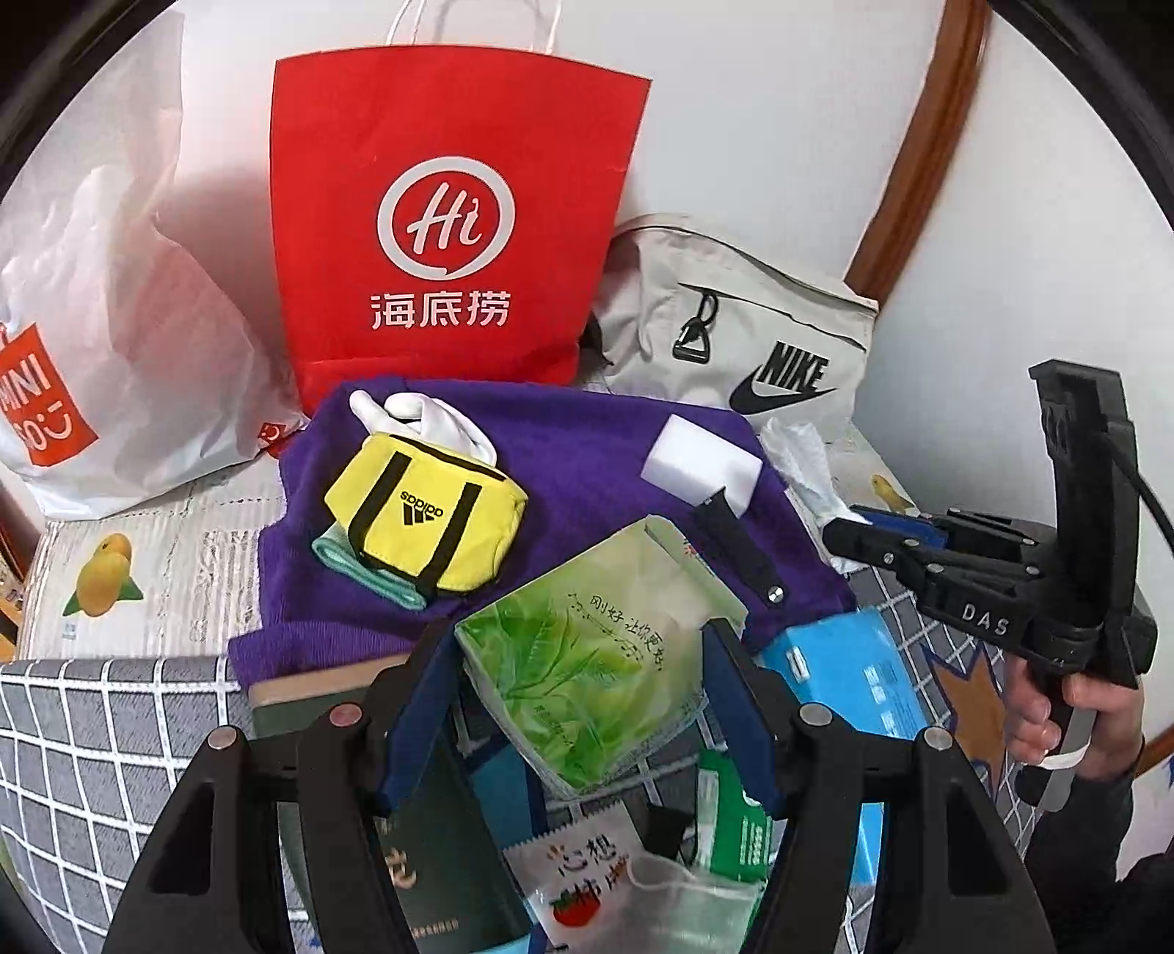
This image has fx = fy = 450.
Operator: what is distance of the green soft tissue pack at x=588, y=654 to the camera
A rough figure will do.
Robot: Close to 12 centimetres.
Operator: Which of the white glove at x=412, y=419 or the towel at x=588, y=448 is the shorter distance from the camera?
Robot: Pretty sure it's the white glove.
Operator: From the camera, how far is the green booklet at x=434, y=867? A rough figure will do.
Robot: 11 centimetres.
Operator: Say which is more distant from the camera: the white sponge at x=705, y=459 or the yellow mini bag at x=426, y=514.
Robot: The white sponge is farther.
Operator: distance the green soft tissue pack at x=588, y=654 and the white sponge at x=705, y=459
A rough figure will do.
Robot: I'd say 23 centimetres.
